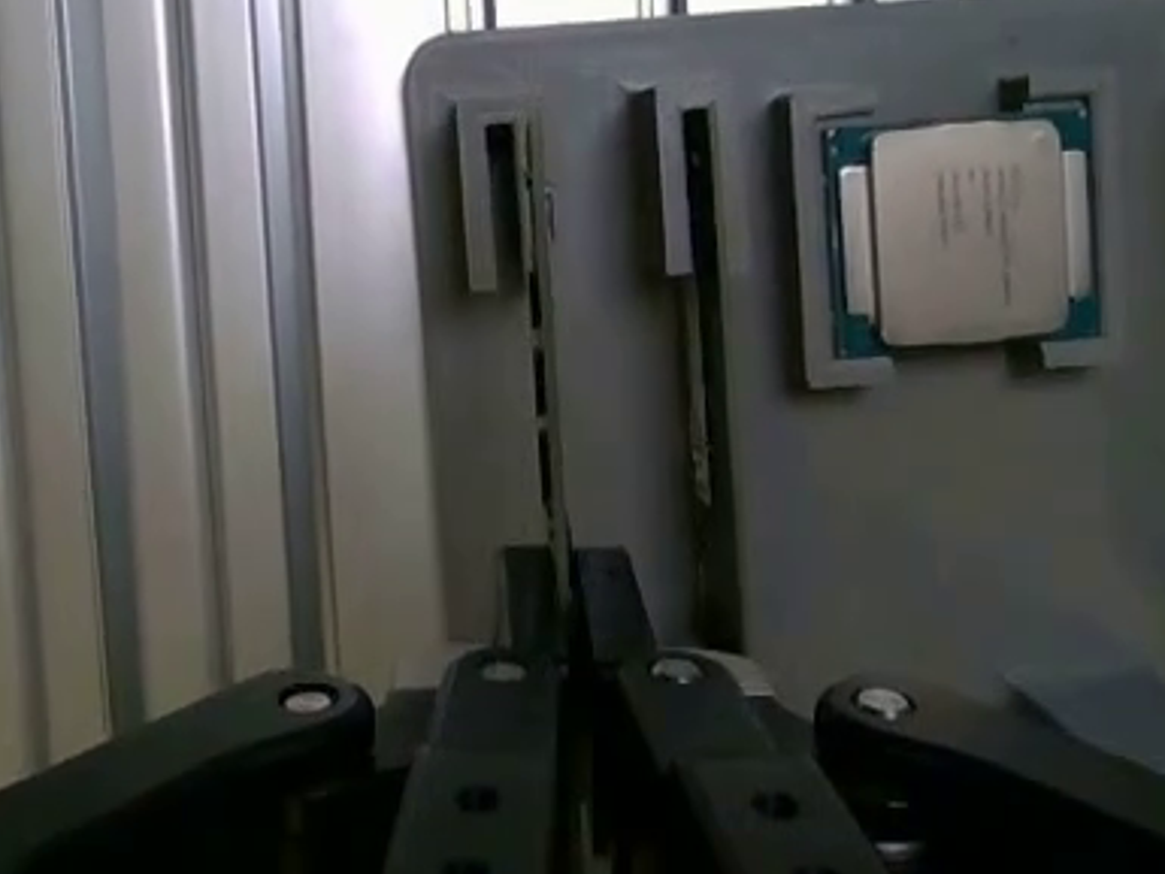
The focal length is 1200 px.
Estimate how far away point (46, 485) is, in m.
0.245
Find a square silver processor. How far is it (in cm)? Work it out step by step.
Location: (972, 234)
Opposite edges: (974, 121), (984, 339)
Size in pixels = √((984 − 974)² + (339 − 121)²) = 218 px
Real size ≈ 4.2 cm
Distance from the camera = focal length × real size ÷ size in pixels = 1200 × 4.2 ÷ 218 = 23.1 cm
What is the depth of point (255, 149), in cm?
24.4
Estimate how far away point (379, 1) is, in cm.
24.3
